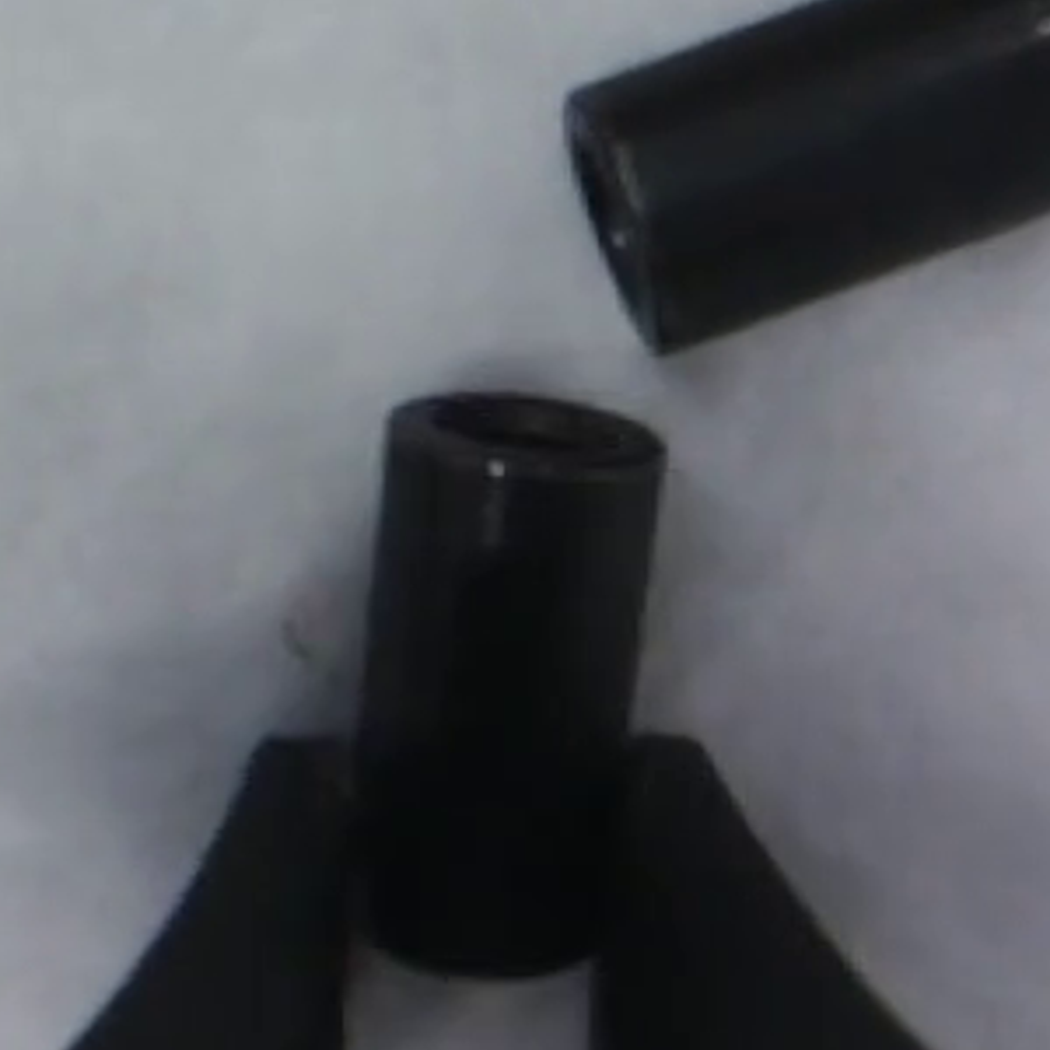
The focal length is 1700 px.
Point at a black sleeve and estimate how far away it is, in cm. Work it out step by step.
Pixel: (505, 628)
Edges: (462, 975), (531, 398)
Size in the image = √((531 - 462)² + (975 - 398)²) = 581 px
Actual size ≈ 3.7 cm
Distance from the camera = focal length · actual size / size in the image = 1700 · 3.7 / 581 = 10.8 cm
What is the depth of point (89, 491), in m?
0.117
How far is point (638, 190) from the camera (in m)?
0.102
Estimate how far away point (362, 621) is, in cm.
12.2
